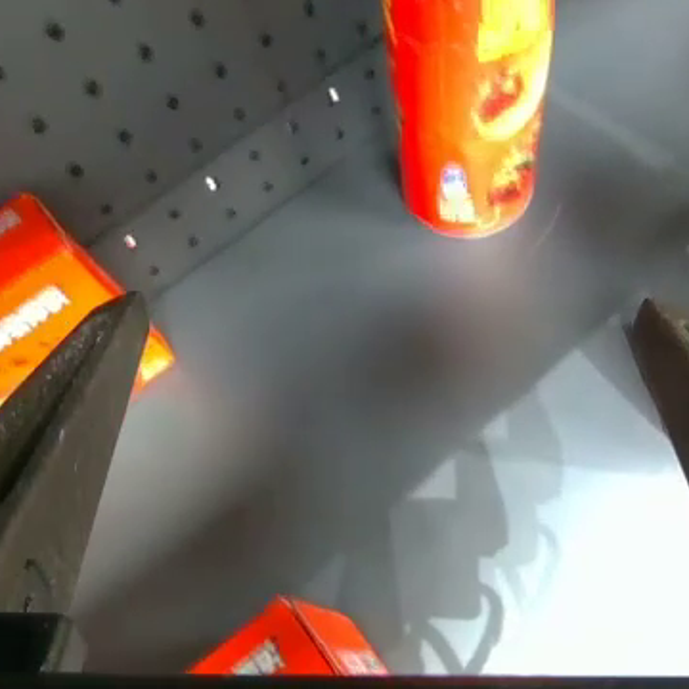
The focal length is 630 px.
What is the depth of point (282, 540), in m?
0.254
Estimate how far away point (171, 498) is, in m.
0.270
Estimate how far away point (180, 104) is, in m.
0.245
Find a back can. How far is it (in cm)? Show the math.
Pixel: (471, 106)
Edges: (399, 118), (540, 118)
Size in pixels = 540 - 399 = 141 px
Real size ≈ 5.7 cm
Distance from the camera = focal length × real size / size in pixels = 630 × 5.7 / 141 = 25.5 cm
